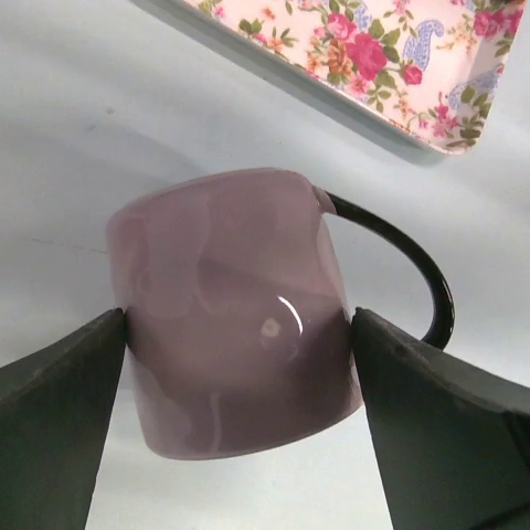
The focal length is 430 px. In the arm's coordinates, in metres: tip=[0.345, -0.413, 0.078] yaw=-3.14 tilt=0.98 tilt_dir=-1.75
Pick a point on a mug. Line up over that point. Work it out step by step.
Mug: pixel (226, 276)
Where the gripper would land: (239, 319)
Gap right in the picture ~ -0.008 m
Gap up in the picture ~ 0.014 m
Picture right, in the arm's axes = (cos(yaw), sin(yaw)) = (cos(-3.14), sin(-3.14)) = (-1.000, -0.002)
Picture up, in the arm's axes = (-sin(yaw), cos(yaw)) = (0.002, -1.000)
Move = gap right * picture right + gap up * picture up = -0.008 * (-1.000, -0.002) + 0.014 * (0.002, -1.000) = (0.008, -0.014) m
New position = tip + move = (0.345, -0.413) + (0.008, -0.014) = (0.353, -0.427) m
Distance to move = sqrt(0.008**2 + (-0.014)**2) = 0.016 m
Lined up before moving (within 0.02 m)? 0.016 < 0.02, so yes
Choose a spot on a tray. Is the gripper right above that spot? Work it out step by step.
Tray: pixel (419, 63)
Where the gripper would land: (239, 319)
Gap right in the picture ~ 0.126 m
Gap up in the picture ~ 0.146 m
Picture right, in the arm's axes = (cos(yaw), sin(yaw)) = (cos(-3.14), sin(-3.14)) = (-1.000, -0.002)
Picture up, in the arm's axes = (-sin(yaw), cos(yaw)) = (0.002, -1.000)
Move = gap right * picture right + gap up * picture up = 0.126 * (-1.000, -0.002) + 0.146 * (0.002, -1.000) = (-0.126, -0.146) m
New position = tip + move = (0.345, -0.413) + (-0.126, -0.146) = (0.219, -0.559) m
Distance to move = sqrt((-0.126)**2 + (-0.146)**2) = 0.193 m
Lined up (within 0.02 m)? 0.193 >= 0.02, so no
